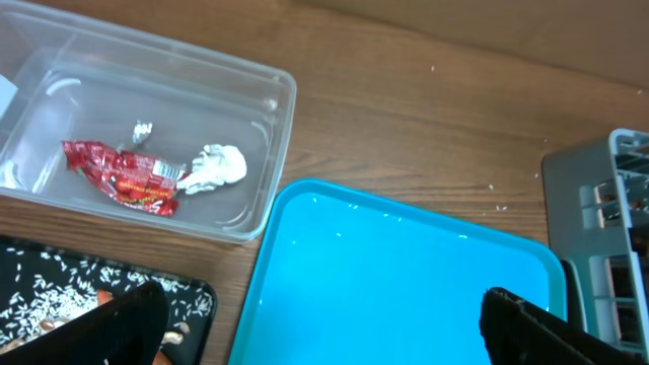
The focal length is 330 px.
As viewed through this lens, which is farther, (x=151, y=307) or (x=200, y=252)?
(x=200, y=252)

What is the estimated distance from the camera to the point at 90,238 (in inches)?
14.47

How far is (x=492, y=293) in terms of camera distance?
91 mm

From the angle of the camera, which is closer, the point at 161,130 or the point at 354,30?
the point at 161,130

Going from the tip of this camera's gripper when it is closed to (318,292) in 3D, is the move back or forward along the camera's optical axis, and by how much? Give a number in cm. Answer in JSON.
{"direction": "forward", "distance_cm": 30.0}

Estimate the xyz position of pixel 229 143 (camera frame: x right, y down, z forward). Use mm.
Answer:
(-124, -52, 428)

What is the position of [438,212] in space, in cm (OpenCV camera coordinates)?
(15.9, 4.1, 46.2)

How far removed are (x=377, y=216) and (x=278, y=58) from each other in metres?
0.272

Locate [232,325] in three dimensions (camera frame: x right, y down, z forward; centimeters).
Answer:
(-10.4, 16.1, 37.0)

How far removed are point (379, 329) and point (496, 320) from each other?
339mm

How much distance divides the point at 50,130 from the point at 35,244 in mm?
136

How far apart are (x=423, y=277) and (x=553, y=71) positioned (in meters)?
0.462

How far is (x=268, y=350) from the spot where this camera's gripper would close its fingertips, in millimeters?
318

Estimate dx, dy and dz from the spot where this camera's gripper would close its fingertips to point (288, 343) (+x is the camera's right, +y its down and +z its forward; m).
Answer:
(-0.041, 0.148, 0.277)

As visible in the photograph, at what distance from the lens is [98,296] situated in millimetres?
343

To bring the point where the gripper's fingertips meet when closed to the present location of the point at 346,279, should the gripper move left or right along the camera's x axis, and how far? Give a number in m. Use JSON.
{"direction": "right", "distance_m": 0.027}

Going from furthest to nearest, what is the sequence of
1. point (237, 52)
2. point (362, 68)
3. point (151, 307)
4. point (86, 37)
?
point (362, 68) → point (237, 52) → point (86, 37) → point (151, 307)

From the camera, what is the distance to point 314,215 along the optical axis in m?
0.422

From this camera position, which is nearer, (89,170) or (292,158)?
(89,170)

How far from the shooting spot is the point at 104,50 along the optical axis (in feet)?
1.213

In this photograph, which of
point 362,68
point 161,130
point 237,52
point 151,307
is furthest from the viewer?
point 362,68

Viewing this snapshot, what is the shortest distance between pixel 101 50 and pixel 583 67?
0.757 m

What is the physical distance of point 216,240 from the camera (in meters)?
0.393

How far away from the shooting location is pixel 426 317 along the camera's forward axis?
0.412 meters

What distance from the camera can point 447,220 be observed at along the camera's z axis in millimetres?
446

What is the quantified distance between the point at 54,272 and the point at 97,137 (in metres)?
0.159

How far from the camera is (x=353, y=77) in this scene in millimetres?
501
